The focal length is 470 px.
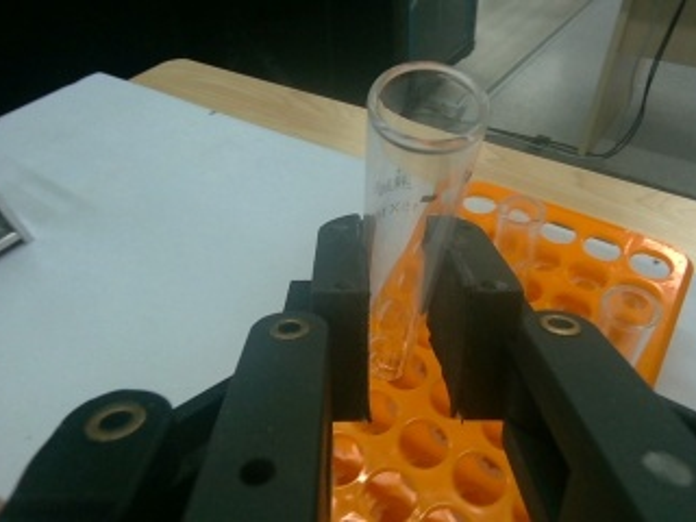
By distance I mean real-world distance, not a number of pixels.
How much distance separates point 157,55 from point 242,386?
3.367ft

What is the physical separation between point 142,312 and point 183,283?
0.099 ft

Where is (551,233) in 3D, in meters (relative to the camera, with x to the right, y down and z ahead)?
(0.111, -0.015, 0.255)

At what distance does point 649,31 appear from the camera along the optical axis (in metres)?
1.158

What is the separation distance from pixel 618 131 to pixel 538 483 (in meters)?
1.644

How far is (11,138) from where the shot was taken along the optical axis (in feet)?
1.524

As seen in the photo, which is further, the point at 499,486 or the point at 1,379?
the point at 1,379

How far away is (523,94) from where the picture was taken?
70.22 inches

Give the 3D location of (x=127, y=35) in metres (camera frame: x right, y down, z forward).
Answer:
(-0.397, -0.406, 0.859)

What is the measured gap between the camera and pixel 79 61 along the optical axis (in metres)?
0.802

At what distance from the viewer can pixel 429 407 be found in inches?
7.19

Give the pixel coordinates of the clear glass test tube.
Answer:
(423, 175)

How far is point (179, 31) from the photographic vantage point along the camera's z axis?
95.2cm

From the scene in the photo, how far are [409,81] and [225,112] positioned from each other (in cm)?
47.7

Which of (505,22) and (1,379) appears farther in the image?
(505,22)

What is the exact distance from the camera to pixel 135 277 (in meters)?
0.317

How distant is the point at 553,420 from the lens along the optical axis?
0.061 m

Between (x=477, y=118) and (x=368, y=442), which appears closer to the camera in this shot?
(x=477, y=118)
